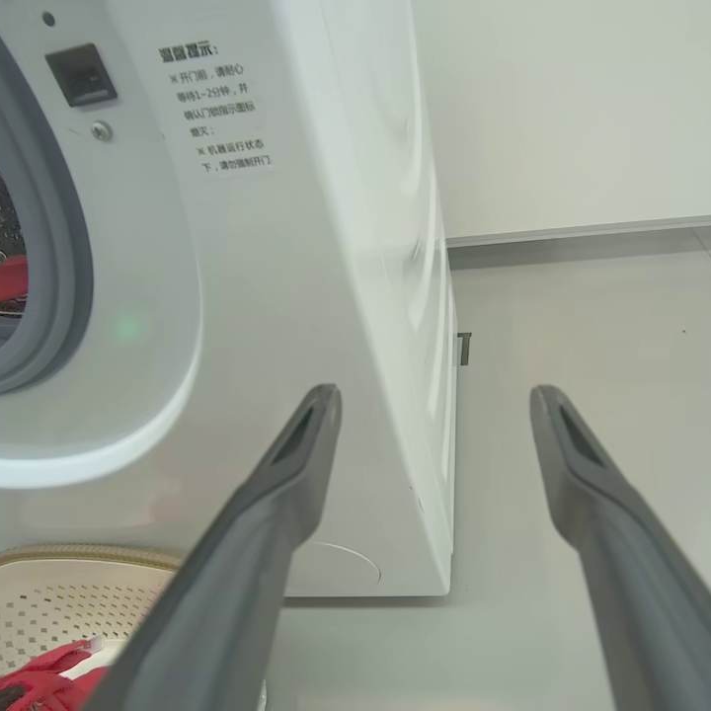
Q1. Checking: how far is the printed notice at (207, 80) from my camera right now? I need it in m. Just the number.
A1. 0.17

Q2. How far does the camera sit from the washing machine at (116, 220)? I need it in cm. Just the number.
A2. 23

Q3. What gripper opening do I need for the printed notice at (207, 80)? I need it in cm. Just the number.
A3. 3

